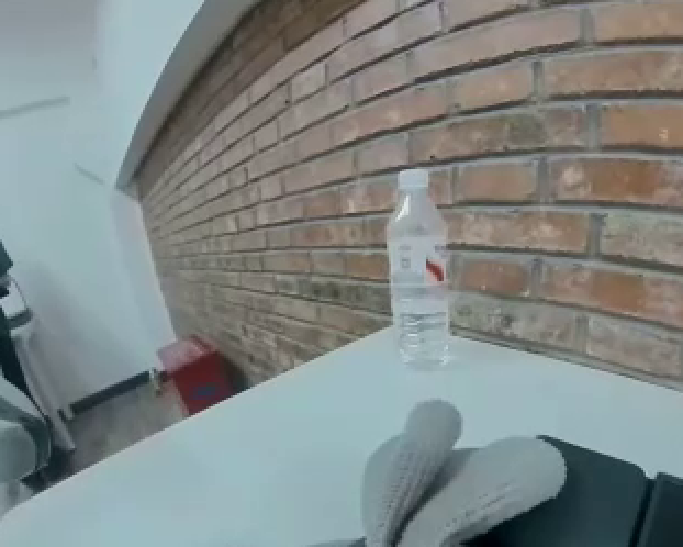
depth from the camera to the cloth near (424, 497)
8.3 cm
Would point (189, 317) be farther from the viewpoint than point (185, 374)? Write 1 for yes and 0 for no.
1
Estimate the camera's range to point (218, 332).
144.6 cm
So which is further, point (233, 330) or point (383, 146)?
Point (233, 330)
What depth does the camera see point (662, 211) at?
25.6 cm
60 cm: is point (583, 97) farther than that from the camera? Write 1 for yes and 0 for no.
0
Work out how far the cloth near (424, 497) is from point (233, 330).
127.5 cm
